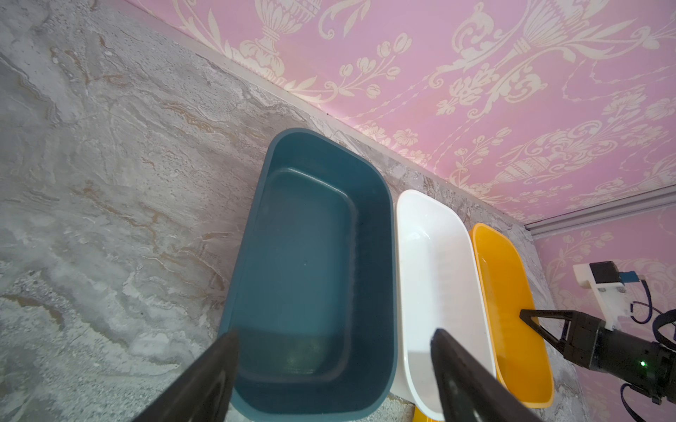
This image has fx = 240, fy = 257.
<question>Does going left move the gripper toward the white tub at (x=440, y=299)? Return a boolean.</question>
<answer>false</answer>
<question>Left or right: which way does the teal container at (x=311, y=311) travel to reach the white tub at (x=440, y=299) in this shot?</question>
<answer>right</answer>
